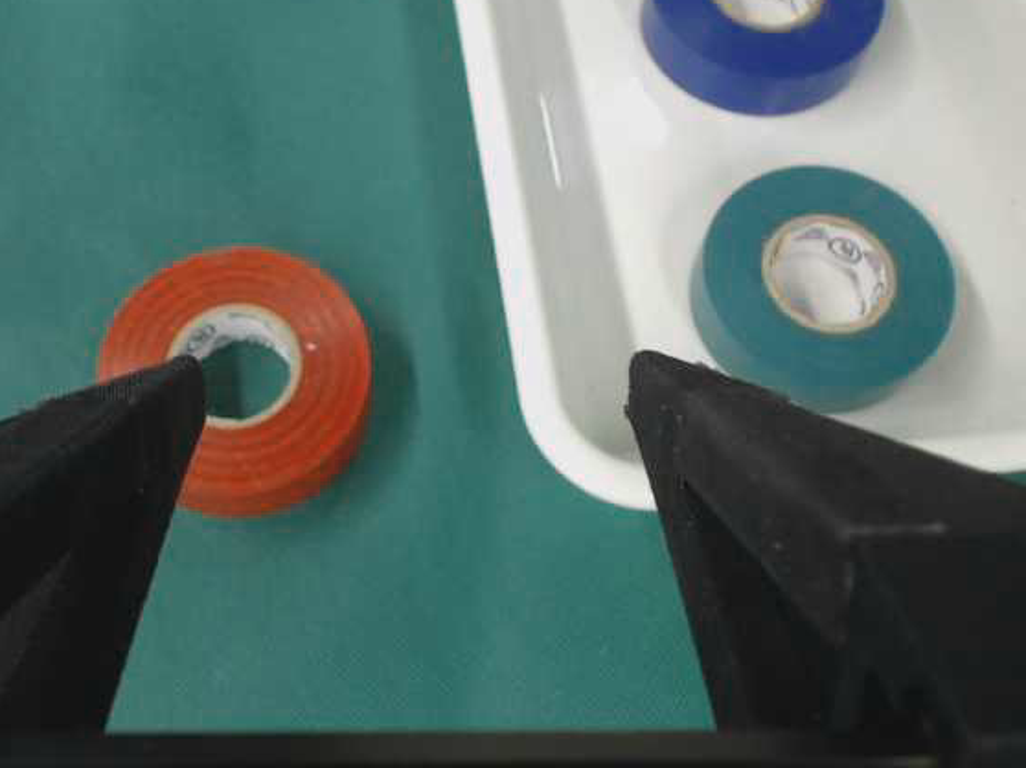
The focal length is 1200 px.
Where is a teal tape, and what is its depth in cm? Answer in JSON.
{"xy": [762, 337], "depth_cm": 32.2}
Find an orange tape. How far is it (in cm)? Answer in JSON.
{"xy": [256, 465], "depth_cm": 30.8}
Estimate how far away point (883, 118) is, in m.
0.376
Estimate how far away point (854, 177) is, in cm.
34.4
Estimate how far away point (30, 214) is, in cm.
35.8
